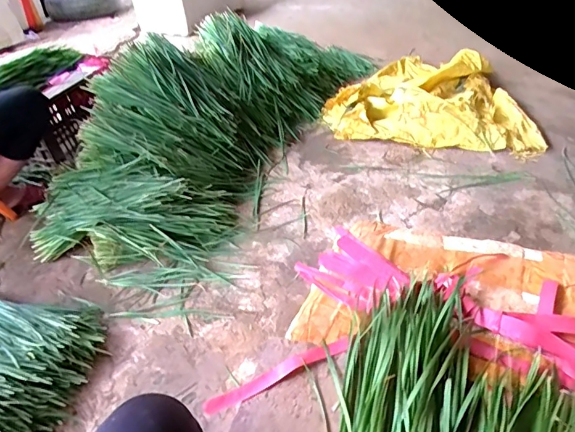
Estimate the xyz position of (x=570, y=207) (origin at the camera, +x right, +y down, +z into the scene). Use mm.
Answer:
(802, -25, 1273)

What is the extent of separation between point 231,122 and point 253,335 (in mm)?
786

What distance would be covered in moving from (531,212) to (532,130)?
428 millimetres

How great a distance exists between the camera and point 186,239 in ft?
4.107

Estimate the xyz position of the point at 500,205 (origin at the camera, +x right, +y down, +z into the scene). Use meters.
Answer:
(0.613, -0.029, 1.295)

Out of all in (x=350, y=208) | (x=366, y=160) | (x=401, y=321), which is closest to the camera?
(x=401, y=321)

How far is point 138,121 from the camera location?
4.645ft

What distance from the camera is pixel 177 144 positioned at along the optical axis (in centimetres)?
139.2

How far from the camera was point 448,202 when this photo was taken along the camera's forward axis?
1.332m

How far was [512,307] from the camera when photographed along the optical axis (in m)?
0.652

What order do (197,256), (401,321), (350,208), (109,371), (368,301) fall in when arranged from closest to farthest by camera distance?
(401,321) < (368,301) < (109,371) < (197,256) < (350,208)

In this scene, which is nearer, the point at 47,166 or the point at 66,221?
the point at 66,221

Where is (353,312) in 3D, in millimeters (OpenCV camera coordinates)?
(98, 144, 672)

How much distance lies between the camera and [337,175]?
147.7cm

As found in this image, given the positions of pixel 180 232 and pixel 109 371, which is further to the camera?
pixel 180 232

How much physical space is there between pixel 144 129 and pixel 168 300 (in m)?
0.570

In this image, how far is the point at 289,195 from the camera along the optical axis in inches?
56.01

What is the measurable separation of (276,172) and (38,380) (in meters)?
0.905

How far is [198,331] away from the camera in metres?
1.060

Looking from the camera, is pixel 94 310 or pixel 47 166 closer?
pixel 94 310

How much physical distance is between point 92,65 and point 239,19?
2.068ft

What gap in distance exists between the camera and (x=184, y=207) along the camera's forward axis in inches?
49.99

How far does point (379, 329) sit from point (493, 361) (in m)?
0.148
